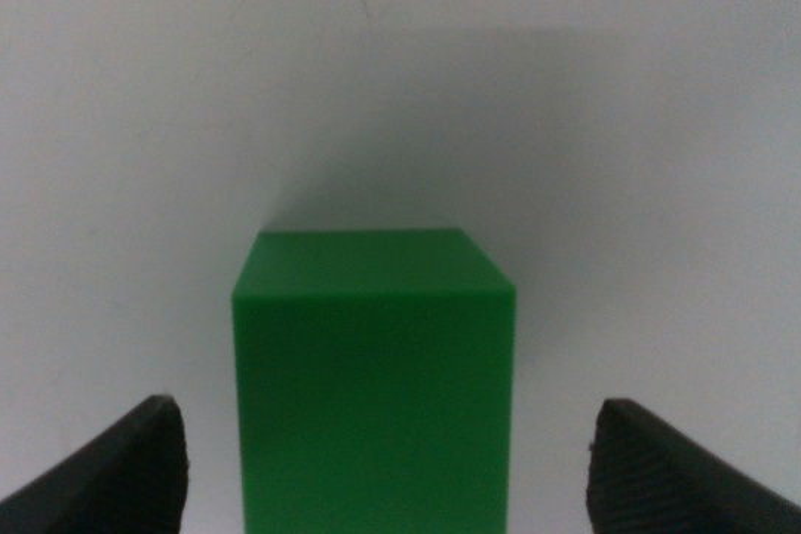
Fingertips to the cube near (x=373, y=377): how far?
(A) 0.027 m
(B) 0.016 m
B
